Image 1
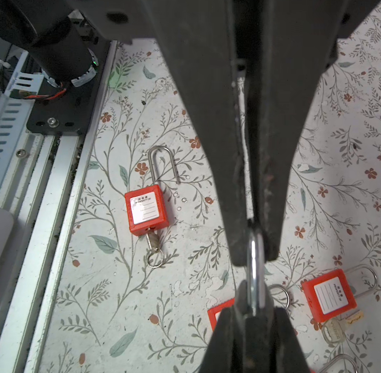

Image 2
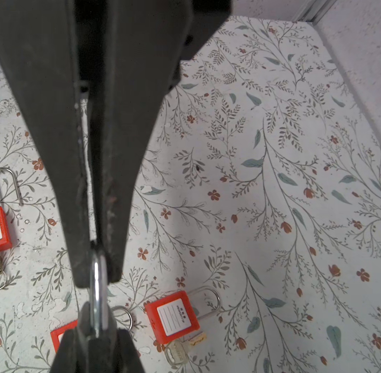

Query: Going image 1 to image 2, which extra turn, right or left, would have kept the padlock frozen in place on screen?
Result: left
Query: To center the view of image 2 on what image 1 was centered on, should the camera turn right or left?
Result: left
